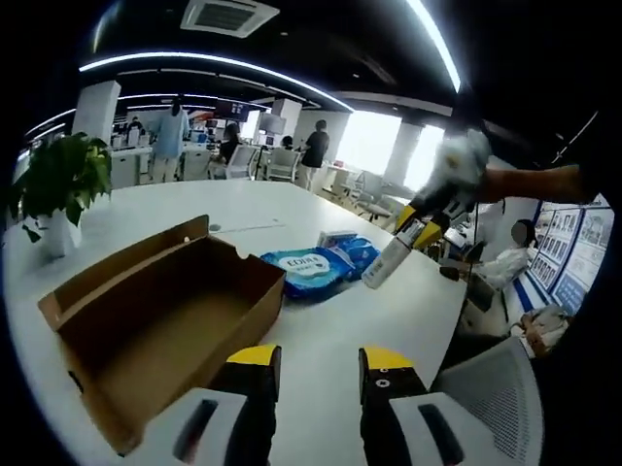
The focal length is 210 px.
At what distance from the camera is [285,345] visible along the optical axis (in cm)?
27.1

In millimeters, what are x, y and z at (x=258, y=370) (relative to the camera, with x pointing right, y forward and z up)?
(-27, 75, -50)

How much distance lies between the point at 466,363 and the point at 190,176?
324.0 centimetres

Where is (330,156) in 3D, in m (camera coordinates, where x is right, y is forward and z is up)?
(0.277, 5.024, 2.571)

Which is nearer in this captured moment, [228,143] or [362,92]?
[228,143]

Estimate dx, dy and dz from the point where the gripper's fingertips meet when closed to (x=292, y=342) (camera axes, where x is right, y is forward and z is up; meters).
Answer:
(-0.039, 0.155, -0.080)

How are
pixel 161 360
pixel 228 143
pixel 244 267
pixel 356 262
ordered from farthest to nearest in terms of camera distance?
pixel 228 143, pixel 356 262, pixel 244 267, pixel 161 360

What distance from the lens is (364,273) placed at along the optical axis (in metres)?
0.299

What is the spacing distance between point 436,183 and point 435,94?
4.163 metres

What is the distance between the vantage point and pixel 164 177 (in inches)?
75.12

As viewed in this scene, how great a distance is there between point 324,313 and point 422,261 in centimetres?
52.0

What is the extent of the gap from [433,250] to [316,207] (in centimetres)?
170.8

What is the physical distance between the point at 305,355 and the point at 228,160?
8.791 feet

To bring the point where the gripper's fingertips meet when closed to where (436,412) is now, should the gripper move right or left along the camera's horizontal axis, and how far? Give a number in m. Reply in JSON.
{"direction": "right", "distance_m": 0.042}

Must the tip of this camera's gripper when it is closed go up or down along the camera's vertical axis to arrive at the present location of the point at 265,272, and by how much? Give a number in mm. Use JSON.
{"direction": "up", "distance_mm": 24}

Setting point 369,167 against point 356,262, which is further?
point 369,167

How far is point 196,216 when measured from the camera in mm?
540

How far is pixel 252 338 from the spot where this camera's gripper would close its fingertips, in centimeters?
15.0

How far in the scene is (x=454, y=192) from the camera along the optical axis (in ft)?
0.826

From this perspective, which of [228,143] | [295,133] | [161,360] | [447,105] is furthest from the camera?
[295,133]

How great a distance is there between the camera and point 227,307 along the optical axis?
29.4 centimetres

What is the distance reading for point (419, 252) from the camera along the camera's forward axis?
0.781 meters

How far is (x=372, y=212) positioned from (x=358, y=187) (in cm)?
143.8

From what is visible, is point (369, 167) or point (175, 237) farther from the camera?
point (369, 167)

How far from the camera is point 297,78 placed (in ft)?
10.419

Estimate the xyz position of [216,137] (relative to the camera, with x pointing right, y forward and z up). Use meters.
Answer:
(-1.581, 2.452, 1.763)

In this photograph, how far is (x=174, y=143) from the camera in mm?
1697
